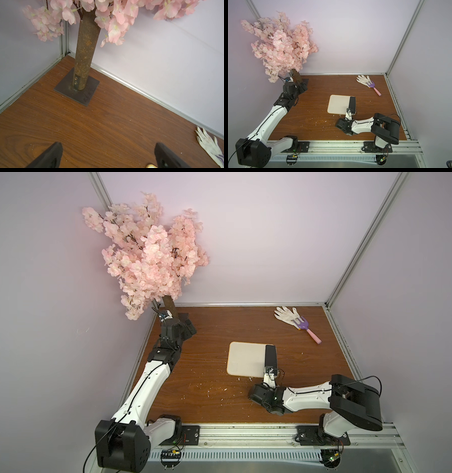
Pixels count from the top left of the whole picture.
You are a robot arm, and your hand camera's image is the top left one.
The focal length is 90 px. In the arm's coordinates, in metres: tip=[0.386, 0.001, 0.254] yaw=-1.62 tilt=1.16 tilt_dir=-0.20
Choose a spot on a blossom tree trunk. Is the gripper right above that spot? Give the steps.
Blossom tree trunk: pixel (85, 50)
Where the gripper would land: (81, 160)
Gap right in the picture ~ -0.048 m, after correcting for the viewing angle (in raw pixels, the point is right of the landing spot)
Gap up in the picture ~ 0.220 m
Picture right, in the arm's axes = (cos(yaw), sin(yaw)) = (cos(-1.62), sin(-1.62)) = (-0.049, -0.999)
Picture up, in the arm's axes = (-sin(yaw), cos(yaw)) = (0.999, -0.049)
Move = gap right * picture right + gap up * picture up = -0.048 * (-0.049, -0.999) + 0.220 * (0.999, -0.049) = (0.222, 0.037) m
New position = tip + move = (0.386, 0.001) + (0.222, 0.037) = (0.608, 0.038) m
Length of the move = sqrt(0.222**2 + 0.037**2) = 0.225 m
Lined up (within 0.02 m)? 0.225 >= 0.02, so no
